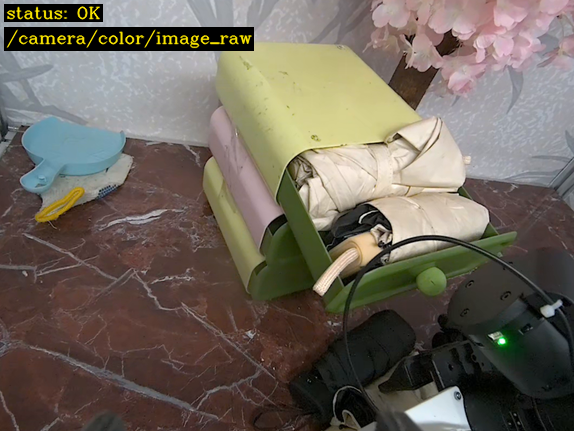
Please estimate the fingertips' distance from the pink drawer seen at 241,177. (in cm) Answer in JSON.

{"answer_cm": 34.4}

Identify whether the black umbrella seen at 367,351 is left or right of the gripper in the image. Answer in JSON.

{"answer": "right"}

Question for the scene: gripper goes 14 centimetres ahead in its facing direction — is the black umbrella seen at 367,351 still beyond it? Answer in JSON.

{"answer": true}

